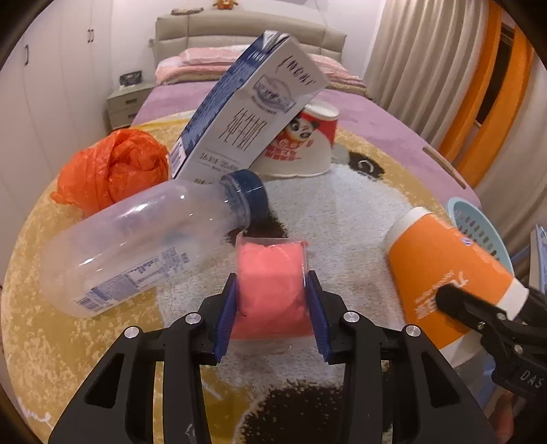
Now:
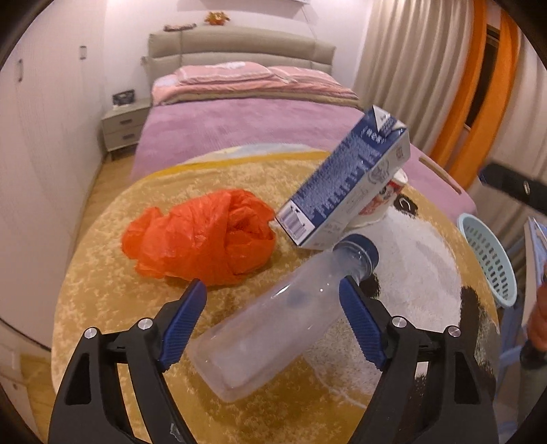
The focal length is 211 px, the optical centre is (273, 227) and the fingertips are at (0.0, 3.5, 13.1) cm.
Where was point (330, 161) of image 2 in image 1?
[213, 91]
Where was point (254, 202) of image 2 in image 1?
[141, 139]
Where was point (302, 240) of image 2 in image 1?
[176, 172]
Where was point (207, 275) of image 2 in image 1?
[92, 202]
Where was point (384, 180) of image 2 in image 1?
[288, 109]
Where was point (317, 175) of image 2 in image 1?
[202, 107]
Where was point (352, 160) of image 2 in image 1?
[234, 84]
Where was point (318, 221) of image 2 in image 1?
[189, 150]
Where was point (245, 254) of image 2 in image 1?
[123, 183]
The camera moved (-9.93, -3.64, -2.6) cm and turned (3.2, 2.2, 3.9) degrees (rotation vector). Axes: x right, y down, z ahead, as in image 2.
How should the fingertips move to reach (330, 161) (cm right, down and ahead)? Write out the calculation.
In image 1: (213, 91)
Lens distortion: too large to triangulate
Estimated depth ≈ 15.4 cm
Right of the camera ≈ 4.4 cm
Down from the camera ≈ -5.1 cm
Offset = (right, down, depth) - fingertips = (4.4, -5.1, 15.4) - (0.0, 3.5, 13.1) = (4.4, -8.6, 2.3) cm
Between the fingers? no
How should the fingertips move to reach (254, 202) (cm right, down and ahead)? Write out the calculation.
In image 1: (141, 139)
Lens distortion: too large to triangulate
Estimated depth ≈ 15.8 cm
Right of the camera = (x - centre x) * depth / focal length = (254 - 273) * 15.8 / 211 = -1.4 cm
Down from the camera = (y - centre y) * depth / focal length = (202 - 227) * 15.8 / 211 = -1.9 cm
Offset = (right, down, depth) - fingertips = (-1.4, -1.9, 15.8) - (0.0, 3.5, 13.1) = (-1.4, -5.4, 2.7) cm
Between the fingers? no
